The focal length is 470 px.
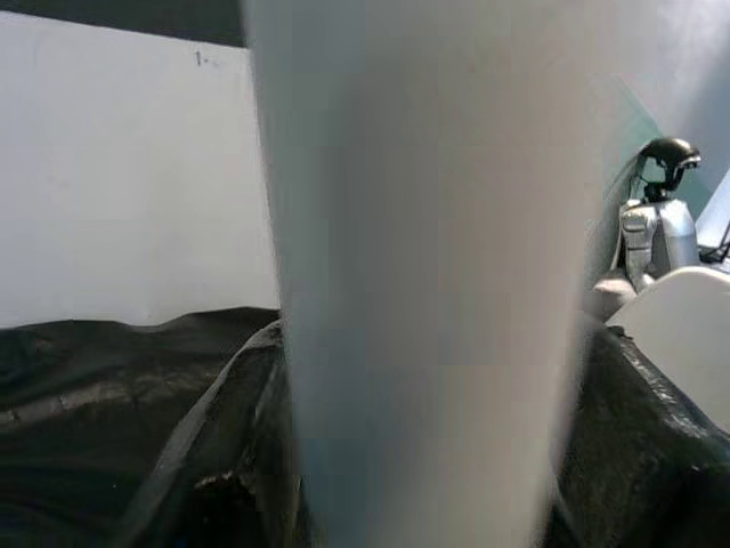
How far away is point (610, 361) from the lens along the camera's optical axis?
2.82 inches

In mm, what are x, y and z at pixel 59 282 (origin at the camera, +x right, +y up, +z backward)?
(-322, -8, -479)

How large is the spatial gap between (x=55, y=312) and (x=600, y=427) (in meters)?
0.553

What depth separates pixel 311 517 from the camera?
7.1 centimetres

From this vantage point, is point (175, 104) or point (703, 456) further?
point (175, 104)

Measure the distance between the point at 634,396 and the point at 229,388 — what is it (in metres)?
0.058

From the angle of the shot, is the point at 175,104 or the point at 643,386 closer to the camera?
the point at 643,386

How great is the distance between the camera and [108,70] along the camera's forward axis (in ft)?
1.456

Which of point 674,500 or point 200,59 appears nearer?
point 674,500

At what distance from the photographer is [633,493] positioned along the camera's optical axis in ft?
0.207

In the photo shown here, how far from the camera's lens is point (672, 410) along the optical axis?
0.062 m

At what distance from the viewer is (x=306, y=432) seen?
70mm

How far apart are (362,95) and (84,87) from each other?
1.618 feet

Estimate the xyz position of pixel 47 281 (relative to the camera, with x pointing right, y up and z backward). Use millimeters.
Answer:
(-329, -7, -470)

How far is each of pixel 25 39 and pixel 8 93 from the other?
0.158ft

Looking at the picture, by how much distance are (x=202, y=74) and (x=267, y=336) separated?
51.2 cm

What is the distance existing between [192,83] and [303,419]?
20.57 inches

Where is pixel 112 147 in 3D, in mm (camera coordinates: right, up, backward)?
(-262, 129, -470)

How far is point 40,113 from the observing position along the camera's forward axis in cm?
41.8

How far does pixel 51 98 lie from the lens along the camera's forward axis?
42.1cm

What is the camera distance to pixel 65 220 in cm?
46.5
